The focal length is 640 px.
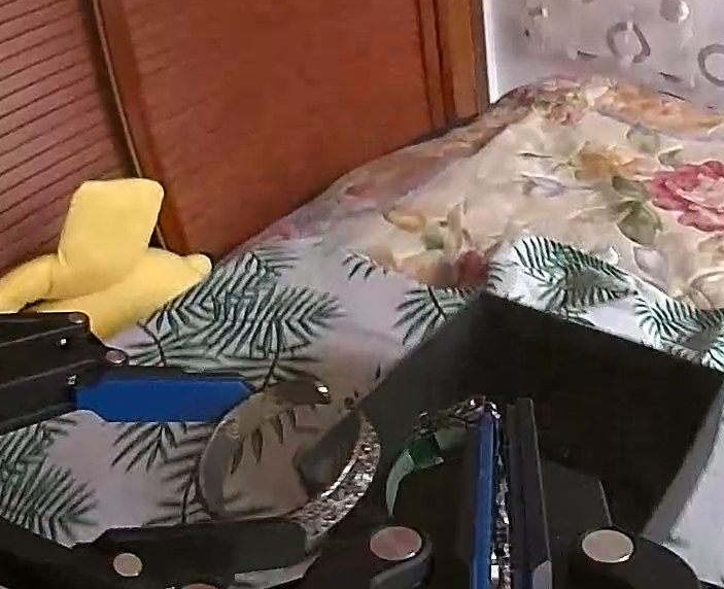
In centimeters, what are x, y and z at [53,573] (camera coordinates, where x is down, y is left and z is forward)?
(6.4, 7.6, 12.6)

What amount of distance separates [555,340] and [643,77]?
1961 mm

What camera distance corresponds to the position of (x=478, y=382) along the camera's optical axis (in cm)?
31.0

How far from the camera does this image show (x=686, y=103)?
48.43 inches

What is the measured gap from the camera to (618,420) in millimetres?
263

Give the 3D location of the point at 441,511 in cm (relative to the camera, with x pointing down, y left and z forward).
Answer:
(3.2, -1.1, 8.8)

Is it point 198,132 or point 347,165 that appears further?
point 347,165

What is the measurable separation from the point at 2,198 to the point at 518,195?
81.2cm

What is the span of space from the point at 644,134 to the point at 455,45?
489 millimetres

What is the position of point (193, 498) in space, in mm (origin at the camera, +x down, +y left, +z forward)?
(104, 90, 308)

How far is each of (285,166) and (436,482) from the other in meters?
1.087

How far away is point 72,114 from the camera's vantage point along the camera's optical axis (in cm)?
85.5

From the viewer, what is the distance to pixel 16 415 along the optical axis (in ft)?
0.590

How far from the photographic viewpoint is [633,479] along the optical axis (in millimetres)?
248

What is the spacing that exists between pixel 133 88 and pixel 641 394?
0.855 meters

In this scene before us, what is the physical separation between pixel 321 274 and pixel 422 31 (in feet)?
3.294

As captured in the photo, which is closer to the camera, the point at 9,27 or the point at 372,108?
the point at 9,27

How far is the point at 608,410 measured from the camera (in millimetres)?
265

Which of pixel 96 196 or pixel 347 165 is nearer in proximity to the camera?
pixel 96 196

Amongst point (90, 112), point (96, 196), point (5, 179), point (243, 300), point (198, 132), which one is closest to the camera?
point (243, 300)

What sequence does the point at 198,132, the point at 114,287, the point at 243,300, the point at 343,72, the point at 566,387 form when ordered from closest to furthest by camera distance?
the point at 566,387
the point at 243,300
the point at 114,287
the point at 198,132
the point at 343,72

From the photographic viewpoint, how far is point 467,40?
2111 millimetres

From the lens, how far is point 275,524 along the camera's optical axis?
15.6 centimetres
